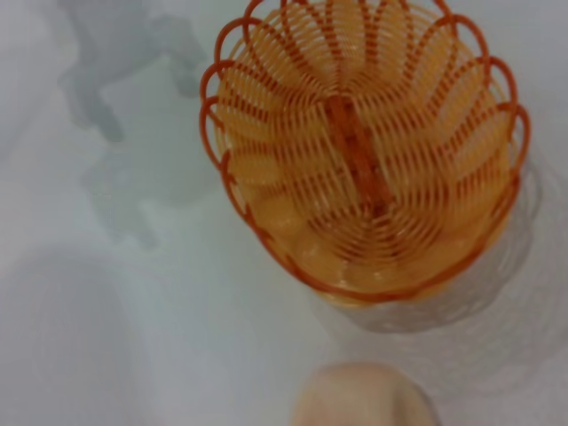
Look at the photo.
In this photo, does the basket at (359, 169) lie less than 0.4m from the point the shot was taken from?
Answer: Yep.
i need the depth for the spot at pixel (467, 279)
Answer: ~0.26m.
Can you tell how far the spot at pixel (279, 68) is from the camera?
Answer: ~0.30m.
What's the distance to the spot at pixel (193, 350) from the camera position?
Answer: ~0.26m.
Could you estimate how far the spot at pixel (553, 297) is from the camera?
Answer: ~0.25m.
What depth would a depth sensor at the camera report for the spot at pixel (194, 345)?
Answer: ~0.26m.
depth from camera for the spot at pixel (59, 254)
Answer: ~0.30m.
